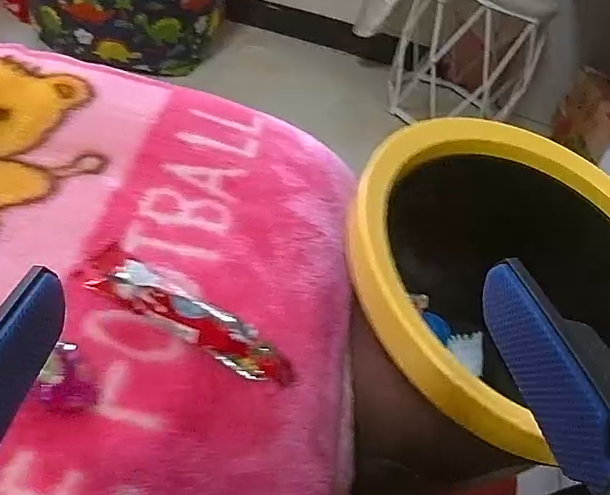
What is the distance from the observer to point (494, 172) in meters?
0.40

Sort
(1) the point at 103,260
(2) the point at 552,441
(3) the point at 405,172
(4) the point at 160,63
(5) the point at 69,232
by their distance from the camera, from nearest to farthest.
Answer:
(2) the point at 552,441 → (1) the point at 103,260 → (5) the point at 69,232 → (3) the point at 405,172 → (4) the point at 160,63

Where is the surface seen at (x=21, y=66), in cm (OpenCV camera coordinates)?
(-21.4, -12.8, 32.8)

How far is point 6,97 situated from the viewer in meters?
0.30

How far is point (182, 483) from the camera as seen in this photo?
0.19m

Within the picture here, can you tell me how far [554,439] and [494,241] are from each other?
1.230 feet

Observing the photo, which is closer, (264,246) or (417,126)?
(264,246)

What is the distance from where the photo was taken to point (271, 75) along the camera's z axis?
1.33 m

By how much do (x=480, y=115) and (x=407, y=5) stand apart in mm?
353

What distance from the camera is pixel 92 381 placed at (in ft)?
0.68

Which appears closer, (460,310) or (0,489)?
(0,489)

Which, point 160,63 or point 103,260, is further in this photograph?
point 160,63

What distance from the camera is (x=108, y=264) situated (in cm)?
23.1

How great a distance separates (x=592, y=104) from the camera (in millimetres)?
1063

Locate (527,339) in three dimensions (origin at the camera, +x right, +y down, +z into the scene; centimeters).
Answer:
(4.4, 2.0, 9.6)

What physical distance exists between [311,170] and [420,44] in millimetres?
1095

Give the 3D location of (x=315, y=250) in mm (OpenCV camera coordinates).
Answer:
(6, 2, 309)

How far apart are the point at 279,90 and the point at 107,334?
1.16m

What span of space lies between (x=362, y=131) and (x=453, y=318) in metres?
0.83

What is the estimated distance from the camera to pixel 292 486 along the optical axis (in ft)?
0.73

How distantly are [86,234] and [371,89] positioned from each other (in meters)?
1.26

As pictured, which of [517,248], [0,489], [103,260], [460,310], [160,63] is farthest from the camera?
[160,63]

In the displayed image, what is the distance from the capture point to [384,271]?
0.26 meters
